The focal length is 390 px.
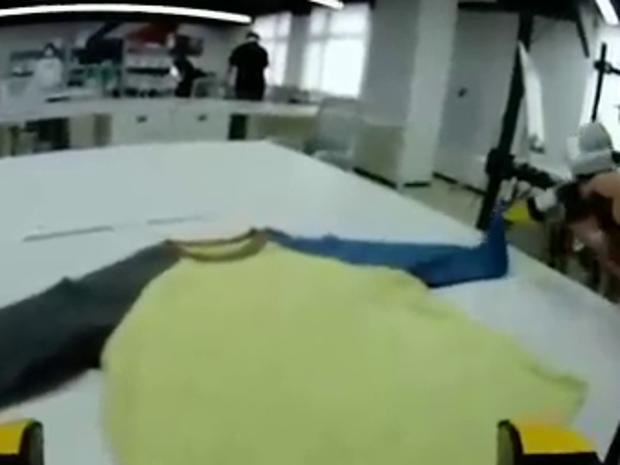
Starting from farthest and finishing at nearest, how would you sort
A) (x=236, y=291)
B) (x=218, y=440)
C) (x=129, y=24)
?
(x=129, y=24)
(x=236, y=291)
(x=218, y=440)

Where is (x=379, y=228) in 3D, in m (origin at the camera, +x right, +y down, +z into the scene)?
(0.113, -0.007, 0.627)

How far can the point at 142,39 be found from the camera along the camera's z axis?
5165mm

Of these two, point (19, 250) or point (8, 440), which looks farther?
point (19, 250)

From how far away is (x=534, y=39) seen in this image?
12.565 ft

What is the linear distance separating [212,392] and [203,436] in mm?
40

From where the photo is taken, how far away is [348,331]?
0.342 metres

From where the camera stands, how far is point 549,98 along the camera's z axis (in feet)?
12.585

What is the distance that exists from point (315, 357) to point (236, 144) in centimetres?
95.3

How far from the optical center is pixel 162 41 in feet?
17.420

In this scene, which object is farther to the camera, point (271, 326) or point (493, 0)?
point (493, 0)

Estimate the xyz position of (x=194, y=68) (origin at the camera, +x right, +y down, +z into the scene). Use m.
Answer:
(-1.329, -1.974, 4.226)

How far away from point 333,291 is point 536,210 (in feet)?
0.975

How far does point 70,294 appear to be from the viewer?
0.314m

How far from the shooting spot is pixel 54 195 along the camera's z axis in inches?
22.16

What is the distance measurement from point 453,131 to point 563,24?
85.92 inches

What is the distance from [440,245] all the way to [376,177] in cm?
405.0

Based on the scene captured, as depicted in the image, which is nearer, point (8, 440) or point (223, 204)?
point (8, 440)

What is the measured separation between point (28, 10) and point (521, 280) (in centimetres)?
683.5

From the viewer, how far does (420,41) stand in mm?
3941

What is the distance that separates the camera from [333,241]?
1.717 ft

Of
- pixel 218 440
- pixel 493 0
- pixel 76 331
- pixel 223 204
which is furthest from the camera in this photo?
pixel 493 0

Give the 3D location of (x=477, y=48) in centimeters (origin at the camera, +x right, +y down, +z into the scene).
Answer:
(225.1, -243.3, 442.2)
